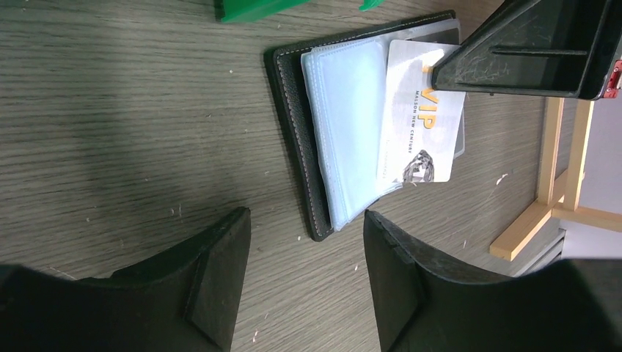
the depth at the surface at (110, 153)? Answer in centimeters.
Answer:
Roughly 11 cm
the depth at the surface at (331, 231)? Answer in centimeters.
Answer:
Roughly 19 cm
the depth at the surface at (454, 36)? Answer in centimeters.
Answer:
Roughly 22 cm
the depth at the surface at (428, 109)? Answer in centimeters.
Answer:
Roughly 20 cm
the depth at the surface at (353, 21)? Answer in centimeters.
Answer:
Roughly 17 cm
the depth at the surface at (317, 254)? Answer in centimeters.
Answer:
Roughly 19 cm
